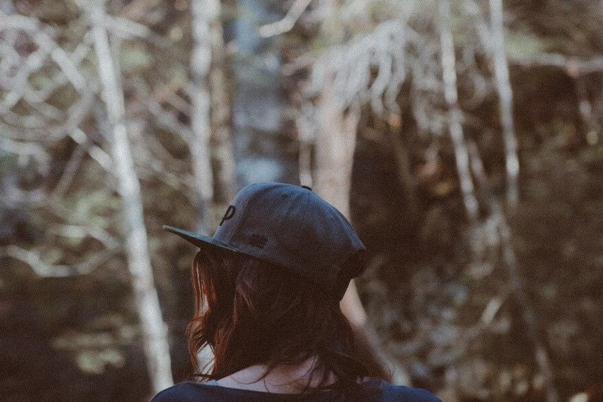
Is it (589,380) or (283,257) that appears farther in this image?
(589,380)

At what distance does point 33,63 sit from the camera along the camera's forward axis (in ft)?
26.2

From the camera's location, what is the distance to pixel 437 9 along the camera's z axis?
342 inches

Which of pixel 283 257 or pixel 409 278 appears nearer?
pixel 283 257

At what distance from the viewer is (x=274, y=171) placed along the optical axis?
10438 millimetres

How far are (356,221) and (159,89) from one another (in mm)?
3555

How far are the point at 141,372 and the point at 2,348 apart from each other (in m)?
3.46

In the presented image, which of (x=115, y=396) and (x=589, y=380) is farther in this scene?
(x=115, y=396)

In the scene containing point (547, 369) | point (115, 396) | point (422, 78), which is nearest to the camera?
point (547, 369)

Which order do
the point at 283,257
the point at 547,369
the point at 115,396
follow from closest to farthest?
1. the point at 283,257
2. the point at 547,369
3. the point at 115,396

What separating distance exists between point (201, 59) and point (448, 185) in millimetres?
4966

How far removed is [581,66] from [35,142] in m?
7.08

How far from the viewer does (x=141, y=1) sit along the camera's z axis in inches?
425

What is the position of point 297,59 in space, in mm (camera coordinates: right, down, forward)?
(-48, -1675, 9118)

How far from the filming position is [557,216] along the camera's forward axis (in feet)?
27.0

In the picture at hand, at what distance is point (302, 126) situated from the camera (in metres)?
9.81

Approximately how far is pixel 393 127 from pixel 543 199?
2.86 metres

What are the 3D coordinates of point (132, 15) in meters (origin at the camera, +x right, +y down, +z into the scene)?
(-2.39, -2.64, 10.76)

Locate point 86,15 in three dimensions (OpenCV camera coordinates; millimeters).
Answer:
(-2426, -2100, 8549)

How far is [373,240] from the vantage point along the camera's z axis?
39.4 ft

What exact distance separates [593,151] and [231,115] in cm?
467

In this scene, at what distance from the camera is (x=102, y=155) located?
8771 millimetres

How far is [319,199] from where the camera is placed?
5.14 feet
